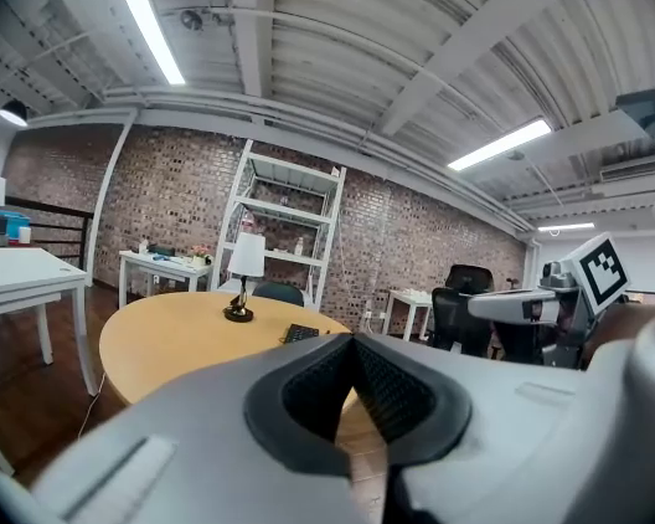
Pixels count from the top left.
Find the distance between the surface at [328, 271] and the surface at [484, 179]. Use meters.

3.20 meters

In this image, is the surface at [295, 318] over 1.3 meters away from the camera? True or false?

false

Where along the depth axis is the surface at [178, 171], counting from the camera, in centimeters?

191 centimeters

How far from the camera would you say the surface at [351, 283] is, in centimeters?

256 centimeters

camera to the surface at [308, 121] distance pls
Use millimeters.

1841 millimeters

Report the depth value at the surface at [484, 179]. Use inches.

99 inches

